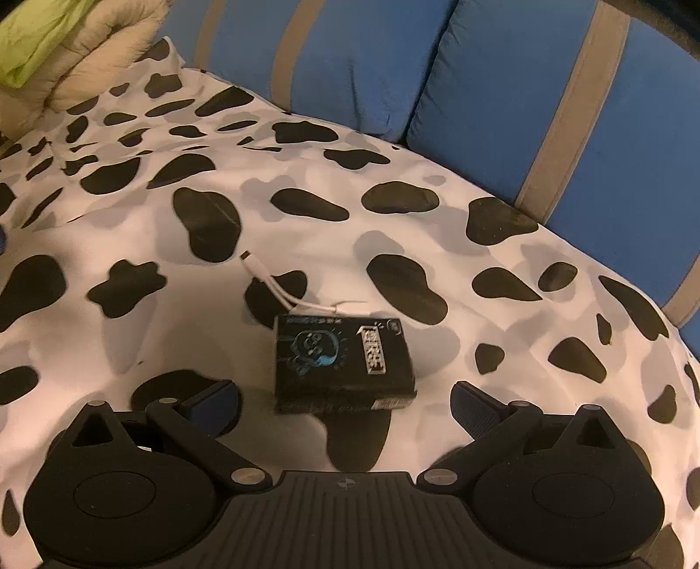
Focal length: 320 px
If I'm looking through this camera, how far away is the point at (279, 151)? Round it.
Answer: 32 centimetres
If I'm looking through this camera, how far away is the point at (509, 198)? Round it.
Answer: 32 centimetres
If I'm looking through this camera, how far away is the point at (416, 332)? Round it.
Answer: 21 centimetres
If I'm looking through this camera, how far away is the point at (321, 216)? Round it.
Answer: 27 centimetres
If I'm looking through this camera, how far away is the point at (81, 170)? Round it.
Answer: 29 centimetres
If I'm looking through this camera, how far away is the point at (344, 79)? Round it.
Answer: 35 centimetres
